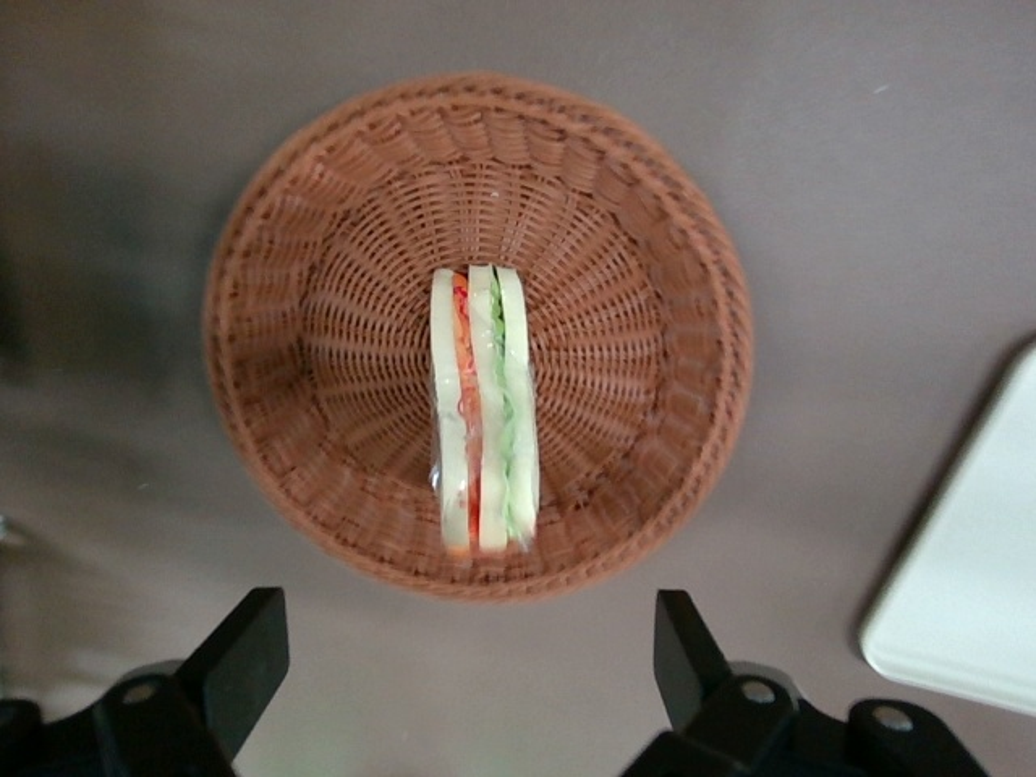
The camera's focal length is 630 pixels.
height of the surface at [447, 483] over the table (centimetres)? about 11.6cm
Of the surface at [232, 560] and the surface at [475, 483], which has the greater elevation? the surface at [475, 483]
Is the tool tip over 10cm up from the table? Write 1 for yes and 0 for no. 1
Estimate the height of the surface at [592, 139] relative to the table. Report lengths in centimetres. about 5.7cm
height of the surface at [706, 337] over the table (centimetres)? about 4.6cm
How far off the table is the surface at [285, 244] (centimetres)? about 3.3cm
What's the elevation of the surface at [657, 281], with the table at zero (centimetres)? about 1.7cm
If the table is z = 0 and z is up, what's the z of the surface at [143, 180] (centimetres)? about 0.0cm
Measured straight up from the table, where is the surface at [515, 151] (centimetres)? about 2.5cm
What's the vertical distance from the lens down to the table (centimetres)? about 37.3cm
